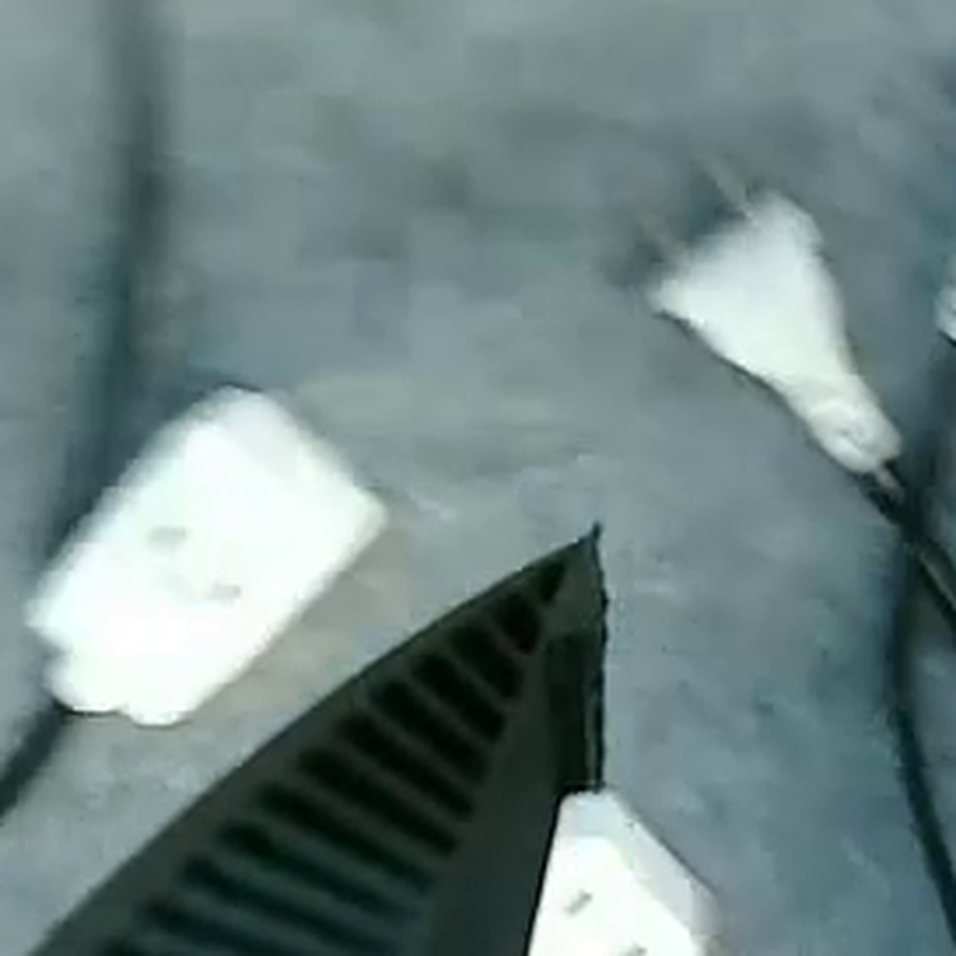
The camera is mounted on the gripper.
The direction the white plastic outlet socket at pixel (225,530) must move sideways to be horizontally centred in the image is right.
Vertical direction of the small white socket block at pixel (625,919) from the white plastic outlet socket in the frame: down
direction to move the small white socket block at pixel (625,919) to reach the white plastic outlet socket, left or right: left
